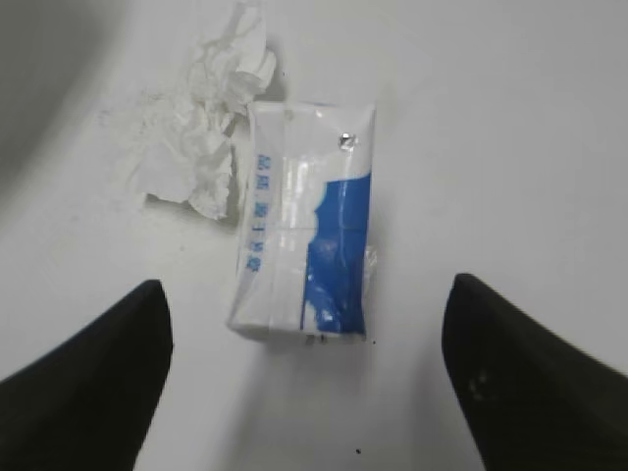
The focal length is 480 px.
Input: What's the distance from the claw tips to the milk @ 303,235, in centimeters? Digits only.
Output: 2.2
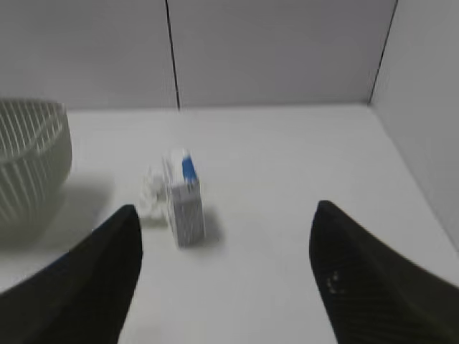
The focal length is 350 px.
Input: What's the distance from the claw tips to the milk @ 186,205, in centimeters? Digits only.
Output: 29.8
